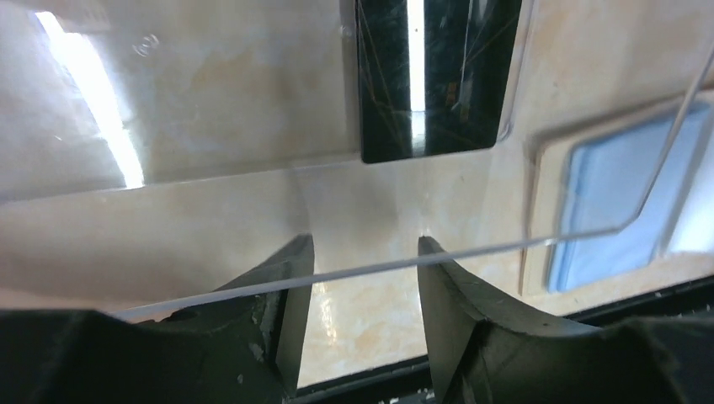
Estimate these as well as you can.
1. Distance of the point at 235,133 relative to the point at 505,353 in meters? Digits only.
0.107
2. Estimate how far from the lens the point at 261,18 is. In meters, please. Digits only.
0.109
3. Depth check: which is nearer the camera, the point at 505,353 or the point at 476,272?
point at 505,353
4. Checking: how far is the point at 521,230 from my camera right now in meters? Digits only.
0.184
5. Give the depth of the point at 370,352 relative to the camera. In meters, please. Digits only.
0.210
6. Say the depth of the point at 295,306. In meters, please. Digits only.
0.112
